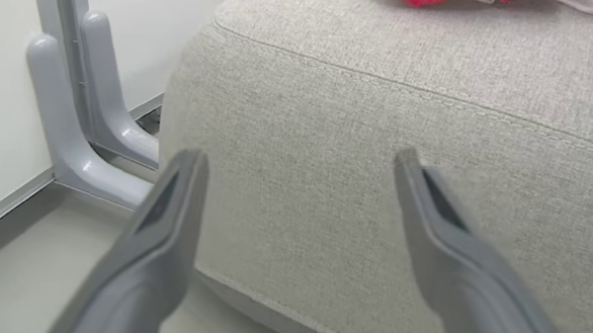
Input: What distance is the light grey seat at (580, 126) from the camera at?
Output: 26.3 centimeters
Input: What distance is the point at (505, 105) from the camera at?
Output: 27.7 centimeters
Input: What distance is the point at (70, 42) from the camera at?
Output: 56.8 centimeters
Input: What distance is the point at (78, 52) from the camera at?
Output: 58.3 centimeters
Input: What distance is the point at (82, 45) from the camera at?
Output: 58.2 centimeters
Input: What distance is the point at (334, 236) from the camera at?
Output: 34.2 centimeters
